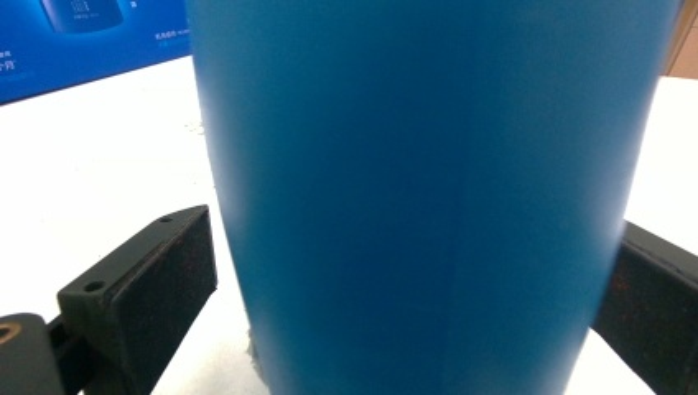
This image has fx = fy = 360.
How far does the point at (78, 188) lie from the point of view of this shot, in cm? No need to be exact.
20 cm
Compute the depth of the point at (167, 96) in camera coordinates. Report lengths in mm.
323 mm
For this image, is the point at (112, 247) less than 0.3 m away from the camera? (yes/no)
yes
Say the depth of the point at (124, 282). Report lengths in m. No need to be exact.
0.06 m
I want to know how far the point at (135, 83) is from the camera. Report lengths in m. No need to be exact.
0.36 m
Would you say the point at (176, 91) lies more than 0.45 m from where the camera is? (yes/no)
no
